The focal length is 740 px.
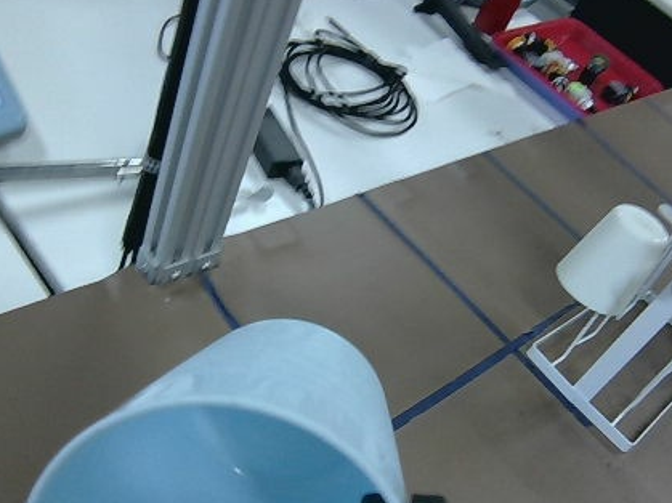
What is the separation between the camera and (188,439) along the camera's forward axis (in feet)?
0.666

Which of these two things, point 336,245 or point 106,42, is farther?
point 106,42

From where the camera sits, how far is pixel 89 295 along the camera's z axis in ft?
1.980

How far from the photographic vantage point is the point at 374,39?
1255mm

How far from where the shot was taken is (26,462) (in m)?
0.495

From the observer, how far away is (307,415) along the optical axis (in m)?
0.135

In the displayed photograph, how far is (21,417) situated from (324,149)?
1.895 ft

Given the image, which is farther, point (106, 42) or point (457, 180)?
point (106, 42)

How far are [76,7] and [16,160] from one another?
335mm

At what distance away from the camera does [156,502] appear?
0.182 meters

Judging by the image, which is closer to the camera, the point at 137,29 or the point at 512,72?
the point at 137,29

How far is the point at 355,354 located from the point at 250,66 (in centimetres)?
35.1

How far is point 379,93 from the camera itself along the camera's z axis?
3.726 feet

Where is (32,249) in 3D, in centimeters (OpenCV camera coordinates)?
(-28.9, -0.2, 71.9)

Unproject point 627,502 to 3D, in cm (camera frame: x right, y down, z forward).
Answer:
(25.9, 22.3, 64.6)

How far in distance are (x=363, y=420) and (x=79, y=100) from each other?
0.832 meters

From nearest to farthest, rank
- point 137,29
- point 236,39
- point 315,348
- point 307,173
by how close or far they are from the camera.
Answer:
point 315,348, point 236,39, point 307,173, point 137,29

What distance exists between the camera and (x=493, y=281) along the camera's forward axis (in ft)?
2.618

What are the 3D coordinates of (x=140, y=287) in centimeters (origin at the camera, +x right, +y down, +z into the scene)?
(-16.3, 3.0, 62.6)

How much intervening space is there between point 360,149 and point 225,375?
0.892 metres

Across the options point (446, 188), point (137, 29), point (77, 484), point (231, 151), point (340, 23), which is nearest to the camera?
point (77, 484)

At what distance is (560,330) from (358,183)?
1.091 ft

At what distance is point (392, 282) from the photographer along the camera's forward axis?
2.439ft
